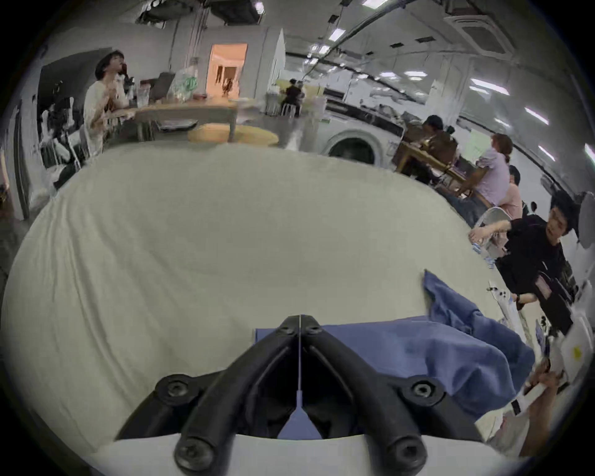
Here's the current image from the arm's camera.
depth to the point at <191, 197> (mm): 343
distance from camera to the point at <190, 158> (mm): 487
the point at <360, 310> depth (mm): 246
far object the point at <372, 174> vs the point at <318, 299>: point at <372, 174>
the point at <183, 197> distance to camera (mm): 339
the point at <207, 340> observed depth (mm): 170
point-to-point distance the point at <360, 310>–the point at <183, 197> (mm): 418
